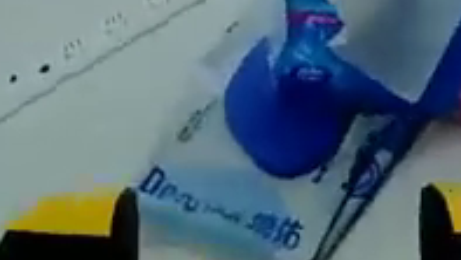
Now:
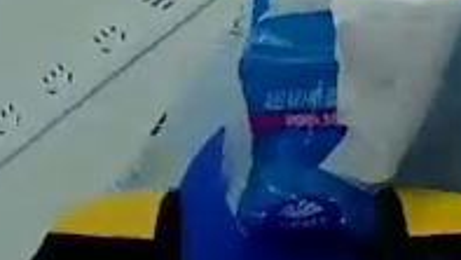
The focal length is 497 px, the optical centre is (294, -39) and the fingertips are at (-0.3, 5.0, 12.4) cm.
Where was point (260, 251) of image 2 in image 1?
[281, 101]
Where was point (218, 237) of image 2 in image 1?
[256, 94]
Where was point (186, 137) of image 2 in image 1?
[246, 38]
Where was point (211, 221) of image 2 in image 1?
[254, 84]
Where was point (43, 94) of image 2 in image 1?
[146, 8]
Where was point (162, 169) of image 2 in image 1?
[228, 57]
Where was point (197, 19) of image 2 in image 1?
out of view
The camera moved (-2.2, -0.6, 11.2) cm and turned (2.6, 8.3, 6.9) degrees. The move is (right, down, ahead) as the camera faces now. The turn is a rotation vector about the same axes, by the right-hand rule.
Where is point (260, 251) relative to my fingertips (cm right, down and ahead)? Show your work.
Same point in image 1: (281, 101)
Lens distortion: too large to triangulate
Depth by eye ≈ 14.4 cm
Right of the camera ≈ -1.1 cm
Down from the camera ≈ 9.6 cm
From the fingertips = (right, down, depth) - fingertips = (-1.1, 9.6, 14.4) - (-0.3, 5.0, 12.4) = (-0.8, 4.6, 2.0) cm
Would closing now pinch that exact spot? no
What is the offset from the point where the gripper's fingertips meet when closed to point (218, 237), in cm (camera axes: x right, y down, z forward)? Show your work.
Same point in image 1: (256, 94)
Lens distortion: too large to triangulate
Depth by eye ≈ 15.3 cm
Right of the camera ≈ -2.6 cm
Down from the camera ≈ 9.6 cm
From the fingertips = (right, down, depth) - fingertips = (-2.6, 9.6, 15.3) - (-0.3, 5.0, 12.4) = (-2.3, 4.6, 2.9) cm
Would closing now pinch that exact spot? no
